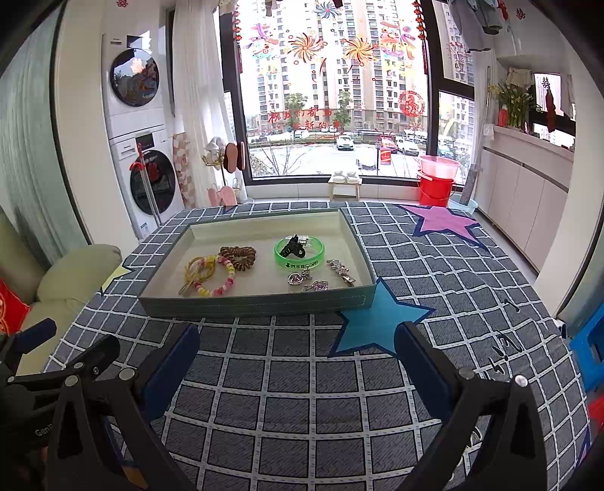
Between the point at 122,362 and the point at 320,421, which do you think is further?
the point at 122,362

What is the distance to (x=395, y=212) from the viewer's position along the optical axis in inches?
18.13

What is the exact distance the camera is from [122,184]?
1.123 meters

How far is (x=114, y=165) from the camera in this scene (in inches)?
40.64

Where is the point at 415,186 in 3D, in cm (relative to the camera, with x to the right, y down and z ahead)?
(109.1, -65.5, 184.7)

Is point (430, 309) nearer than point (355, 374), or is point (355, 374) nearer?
point (355, 374)

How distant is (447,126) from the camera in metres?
1.516

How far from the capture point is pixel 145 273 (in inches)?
13.59

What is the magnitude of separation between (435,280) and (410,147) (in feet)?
6.519

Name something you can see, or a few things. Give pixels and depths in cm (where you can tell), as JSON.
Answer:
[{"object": "shallow grey-green tray", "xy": [256, 302], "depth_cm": 24.1}, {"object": "green wristband", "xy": [301, 264], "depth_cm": 31.4}, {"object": "red bucket", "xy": [435, 188], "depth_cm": 156.9}, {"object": "blue checked tablecloth", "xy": [302, 396], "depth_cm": 17.6}, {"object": "brown coil band", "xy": [238, 254]}, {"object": "yellow hair tie", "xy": [196, 273]}]

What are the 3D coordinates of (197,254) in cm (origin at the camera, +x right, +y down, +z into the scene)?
(-16.8, -0.6, 37.5)

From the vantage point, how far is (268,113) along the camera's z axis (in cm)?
177.4

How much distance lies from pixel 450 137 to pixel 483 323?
2160mm

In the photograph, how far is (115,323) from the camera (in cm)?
24.7

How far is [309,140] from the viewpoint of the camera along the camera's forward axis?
1890mm

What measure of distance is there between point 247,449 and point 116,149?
5.272ft

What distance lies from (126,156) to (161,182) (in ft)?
1.378

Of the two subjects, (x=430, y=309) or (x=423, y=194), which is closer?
(x=430, y=309)
